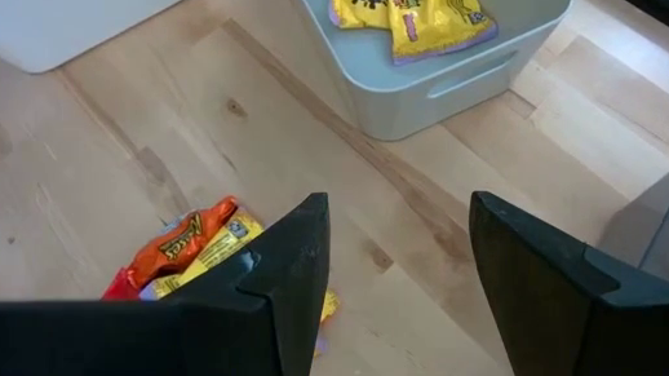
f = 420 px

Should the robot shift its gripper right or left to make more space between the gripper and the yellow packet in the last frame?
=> left
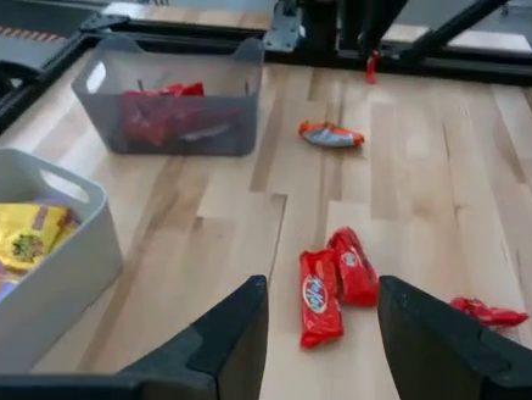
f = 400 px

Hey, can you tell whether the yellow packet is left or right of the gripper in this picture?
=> left
